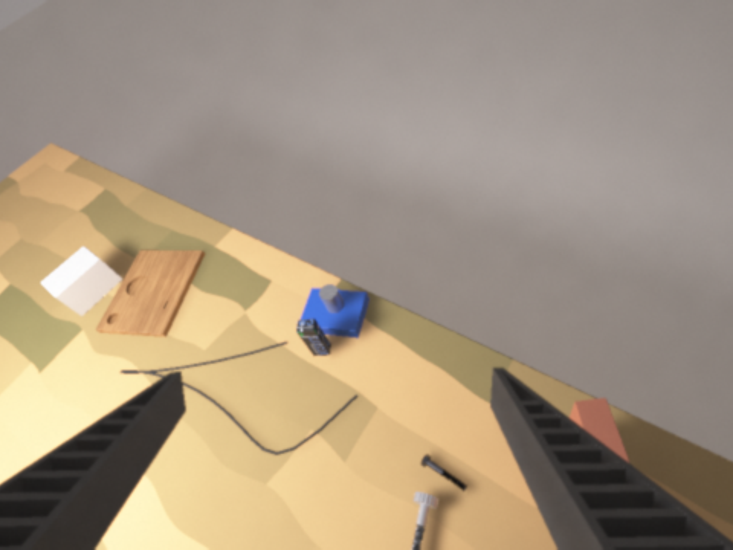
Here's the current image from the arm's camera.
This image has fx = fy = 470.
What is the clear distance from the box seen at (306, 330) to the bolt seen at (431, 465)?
0.139 metres.
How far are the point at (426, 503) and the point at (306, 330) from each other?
0.179 metres.
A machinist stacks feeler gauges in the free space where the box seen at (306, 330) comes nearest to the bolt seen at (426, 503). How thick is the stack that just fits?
0.158 metres.
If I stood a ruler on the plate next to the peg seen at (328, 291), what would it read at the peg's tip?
0.027 metres.
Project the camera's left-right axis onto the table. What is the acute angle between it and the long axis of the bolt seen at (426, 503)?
73 degrees.
